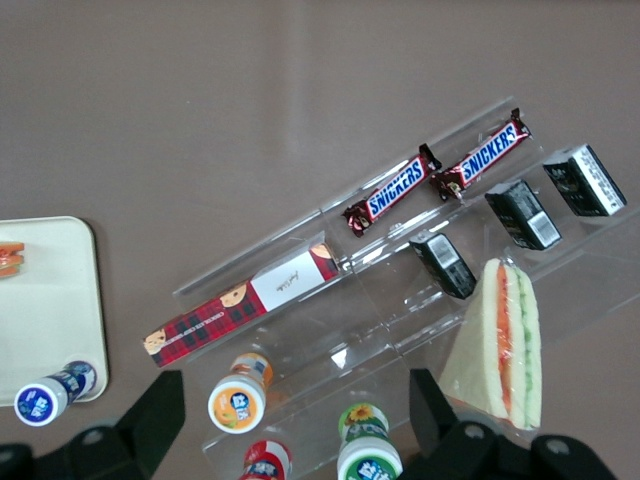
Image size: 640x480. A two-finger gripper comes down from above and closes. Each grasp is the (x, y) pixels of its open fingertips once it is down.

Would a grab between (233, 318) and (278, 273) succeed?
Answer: No

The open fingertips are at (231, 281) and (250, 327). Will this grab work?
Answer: Yes

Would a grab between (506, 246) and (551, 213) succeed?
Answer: Yes

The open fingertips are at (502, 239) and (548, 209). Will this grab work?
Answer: Yes

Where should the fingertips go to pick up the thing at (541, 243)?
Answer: [[495, 229], [544, 202]]

